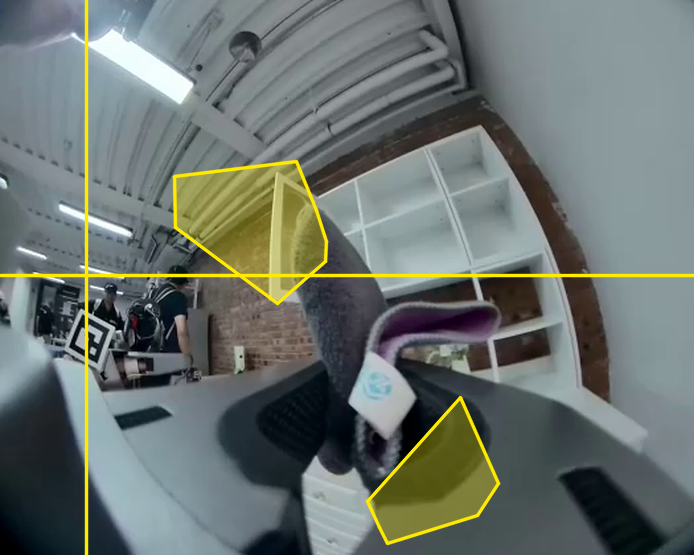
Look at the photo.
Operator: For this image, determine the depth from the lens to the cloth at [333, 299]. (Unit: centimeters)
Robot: 10 centimetres.
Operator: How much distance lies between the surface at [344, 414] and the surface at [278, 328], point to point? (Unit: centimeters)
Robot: 167 centimetres.
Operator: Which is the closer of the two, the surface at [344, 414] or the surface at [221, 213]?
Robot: The surface at [344, 414].
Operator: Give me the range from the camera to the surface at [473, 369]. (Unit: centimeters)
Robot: 84 centimetres.
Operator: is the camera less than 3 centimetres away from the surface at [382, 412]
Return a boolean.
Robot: False
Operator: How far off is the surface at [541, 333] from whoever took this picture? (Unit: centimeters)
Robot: 69 centimetres.
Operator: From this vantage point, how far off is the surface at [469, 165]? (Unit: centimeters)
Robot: 91 centimetres.
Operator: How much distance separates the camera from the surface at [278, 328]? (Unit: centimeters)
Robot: 162 centimetres.
